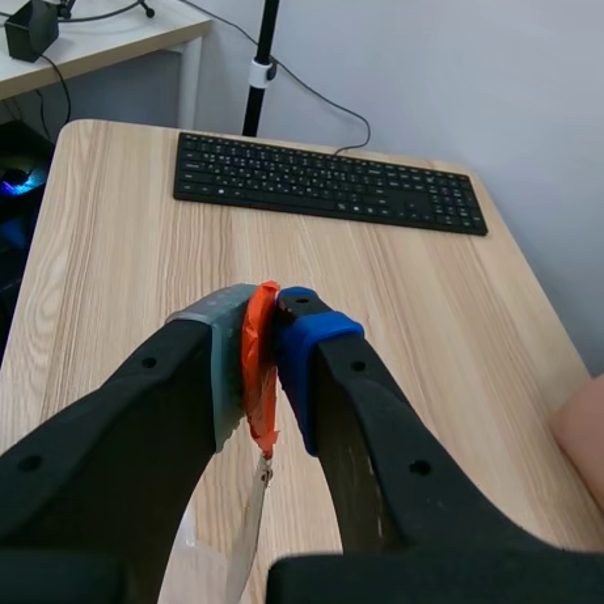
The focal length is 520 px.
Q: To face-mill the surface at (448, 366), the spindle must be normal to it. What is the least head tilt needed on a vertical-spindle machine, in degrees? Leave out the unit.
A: 0
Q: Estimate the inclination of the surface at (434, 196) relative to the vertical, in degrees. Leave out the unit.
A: 86
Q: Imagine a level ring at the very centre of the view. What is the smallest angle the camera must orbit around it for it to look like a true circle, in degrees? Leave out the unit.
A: 40
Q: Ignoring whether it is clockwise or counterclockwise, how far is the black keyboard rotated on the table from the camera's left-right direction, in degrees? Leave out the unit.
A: 5
